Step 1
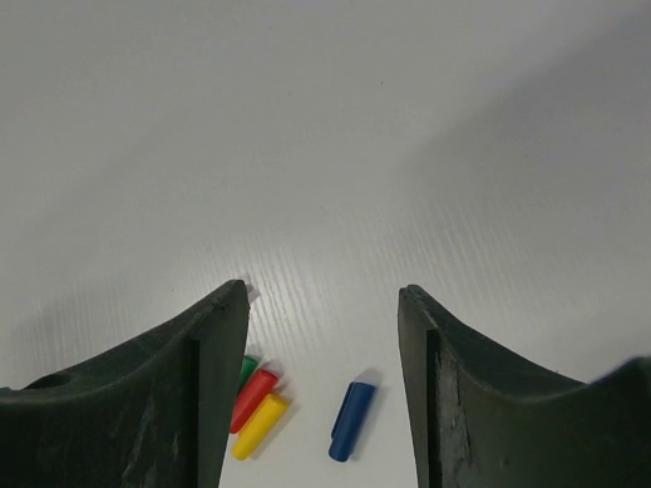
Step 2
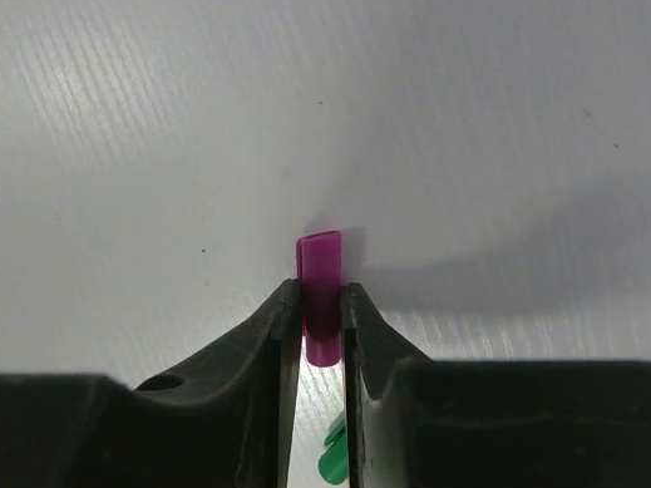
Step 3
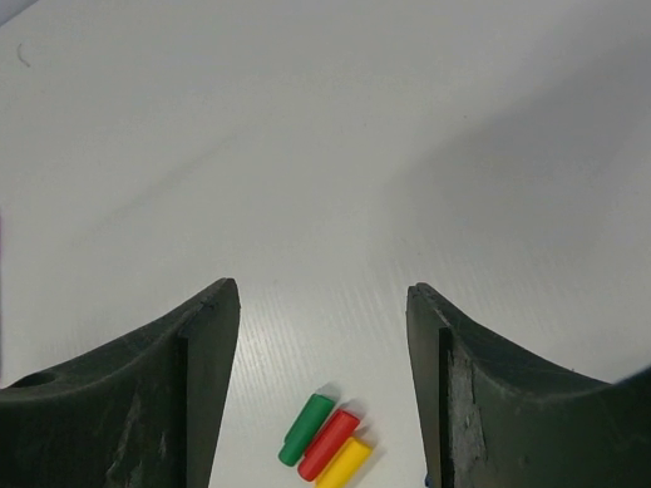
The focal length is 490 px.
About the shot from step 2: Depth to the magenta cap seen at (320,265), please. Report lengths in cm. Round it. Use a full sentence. The estimated depth of the magenta cap seen at (320,265) from the camera is 14 cm.
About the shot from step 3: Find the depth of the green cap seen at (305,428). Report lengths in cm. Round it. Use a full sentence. The camera depth at the green cap seen at (305,428) is 27 cm.
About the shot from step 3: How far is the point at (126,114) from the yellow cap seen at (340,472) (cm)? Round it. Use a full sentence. Taking depth into account, the point at (126,114) and the yellow cap seen at (340,472) are 31 cm apart.
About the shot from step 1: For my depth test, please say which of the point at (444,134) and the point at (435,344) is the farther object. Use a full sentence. Of the two, the point at (444,134) and the point at (435,344), the farther is the point at (444,134).
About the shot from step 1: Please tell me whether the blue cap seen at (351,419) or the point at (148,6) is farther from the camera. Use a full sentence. Of the blue cap seen at (351,419) and the point at (148,6), the more distant from the viewpoint is the point at (148,6).
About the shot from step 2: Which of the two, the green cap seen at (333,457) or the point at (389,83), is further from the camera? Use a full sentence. Between the green cap seen at (333,457) and the point at (389,83), the greater distance from the camera belongs to the green cap seen at (333,457).
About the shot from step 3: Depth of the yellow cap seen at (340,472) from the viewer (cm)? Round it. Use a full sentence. The range from the camera to the yellow cap seen at (340,472) is 25 cm.
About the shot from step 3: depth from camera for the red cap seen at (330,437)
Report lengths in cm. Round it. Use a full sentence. The estimated depth of the red cap seen at (330,437) from the camera is 26 cm.
